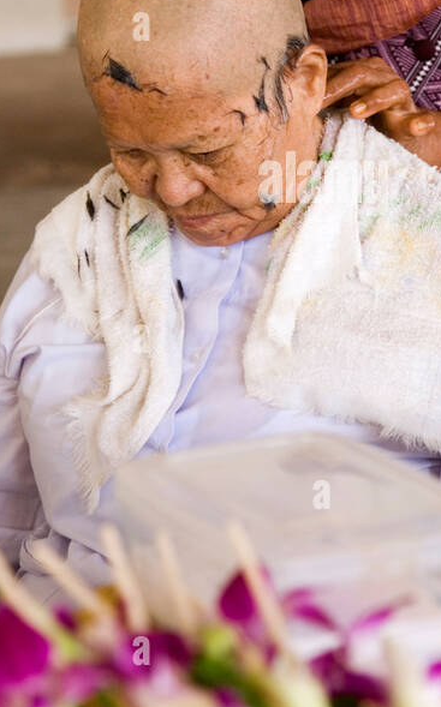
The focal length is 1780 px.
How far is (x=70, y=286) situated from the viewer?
1787mm

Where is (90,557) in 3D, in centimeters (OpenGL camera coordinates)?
(-12, -19, -170)

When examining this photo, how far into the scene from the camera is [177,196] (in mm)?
1632

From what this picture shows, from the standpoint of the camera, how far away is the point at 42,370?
178cm

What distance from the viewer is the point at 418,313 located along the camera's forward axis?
1.72 meters

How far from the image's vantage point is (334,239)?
1.75 meters

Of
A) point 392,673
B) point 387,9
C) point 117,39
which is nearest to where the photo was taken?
point 392,673

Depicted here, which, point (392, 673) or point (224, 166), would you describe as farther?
point (224, 166)

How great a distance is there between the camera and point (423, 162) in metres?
1.79

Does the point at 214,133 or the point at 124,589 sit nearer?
the point at 124,589

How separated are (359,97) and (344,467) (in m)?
0.67

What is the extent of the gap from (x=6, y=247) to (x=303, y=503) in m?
4.15

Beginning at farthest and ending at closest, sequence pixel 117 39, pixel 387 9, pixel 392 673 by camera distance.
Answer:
1. pixel 387 9
2. pixel 117 39
3. pixel 392 673

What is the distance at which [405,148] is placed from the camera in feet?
5.86

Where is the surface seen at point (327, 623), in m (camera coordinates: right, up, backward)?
(0.06, -0.15, -1.00)

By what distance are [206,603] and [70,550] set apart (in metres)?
0.70

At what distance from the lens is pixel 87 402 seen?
1734mm

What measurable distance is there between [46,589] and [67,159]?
14.9 feet

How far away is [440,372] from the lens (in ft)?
5.56

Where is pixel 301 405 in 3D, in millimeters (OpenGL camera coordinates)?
(78, -50, -1726)

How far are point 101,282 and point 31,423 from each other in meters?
0.15

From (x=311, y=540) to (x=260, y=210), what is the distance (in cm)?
69
